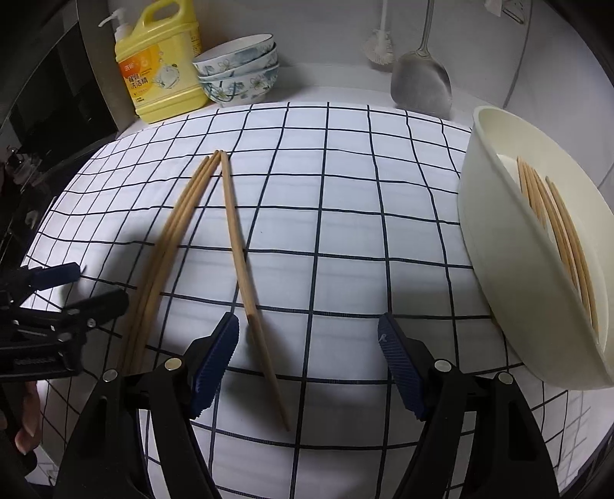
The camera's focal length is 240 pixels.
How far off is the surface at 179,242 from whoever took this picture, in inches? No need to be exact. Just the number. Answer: 6
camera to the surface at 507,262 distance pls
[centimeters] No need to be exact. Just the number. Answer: 10
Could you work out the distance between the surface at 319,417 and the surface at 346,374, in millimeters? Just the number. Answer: 28
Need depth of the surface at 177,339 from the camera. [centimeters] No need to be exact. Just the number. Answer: 13
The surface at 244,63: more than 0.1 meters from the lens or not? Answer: yep
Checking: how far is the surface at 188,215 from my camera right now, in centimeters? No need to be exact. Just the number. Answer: 17
